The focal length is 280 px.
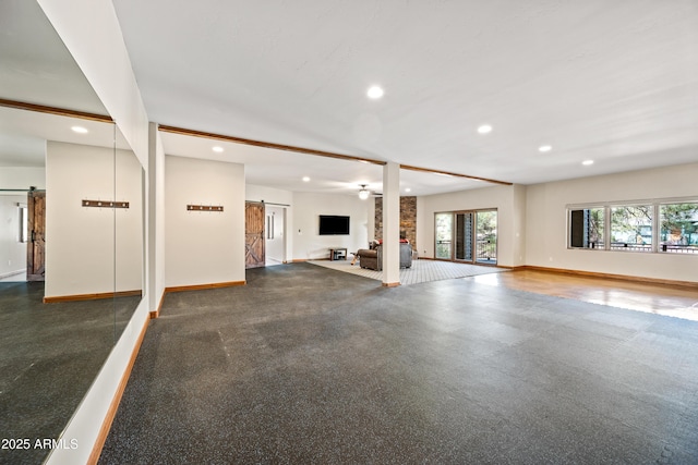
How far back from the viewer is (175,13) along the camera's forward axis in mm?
2000

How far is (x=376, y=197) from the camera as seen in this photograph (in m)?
12.1

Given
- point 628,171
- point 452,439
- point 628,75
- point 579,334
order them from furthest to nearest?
point 628,171, point 579,334, point 628,75, point 452,439

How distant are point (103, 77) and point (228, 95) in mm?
1612

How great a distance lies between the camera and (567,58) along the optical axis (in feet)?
8.06

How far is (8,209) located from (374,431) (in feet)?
6.48

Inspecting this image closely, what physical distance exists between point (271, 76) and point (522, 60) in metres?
2.33

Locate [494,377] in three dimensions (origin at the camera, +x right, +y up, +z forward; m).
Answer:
(1.24, -1.24, 2.41)

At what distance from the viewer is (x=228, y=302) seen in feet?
15.6

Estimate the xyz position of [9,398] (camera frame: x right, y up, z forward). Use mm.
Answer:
(-1005, -490, 836)

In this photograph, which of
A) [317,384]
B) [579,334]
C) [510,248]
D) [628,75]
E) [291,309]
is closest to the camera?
[317,384]

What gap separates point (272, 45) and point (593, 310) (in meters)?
5.56

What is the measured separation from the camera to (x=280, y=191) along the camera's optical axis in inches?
403

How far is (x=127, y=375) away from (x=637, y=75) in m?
5.35

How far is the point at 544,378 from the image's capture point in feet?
7.83

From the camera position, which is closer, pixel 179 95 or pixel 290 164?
pixel 179 95

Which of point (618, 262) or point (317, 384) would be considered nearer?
point (317, 384)

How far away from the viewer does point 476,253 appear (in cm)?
1021

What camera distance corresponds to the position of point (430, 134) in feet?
14.7

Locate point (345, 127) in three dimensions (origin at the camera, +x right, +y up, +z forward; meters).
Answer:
(-0.06, 1.55, 4.18)

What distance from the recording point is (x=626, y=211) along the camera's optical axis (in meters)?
7.20

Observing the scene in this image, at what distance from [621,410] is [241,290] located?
5.50 meters
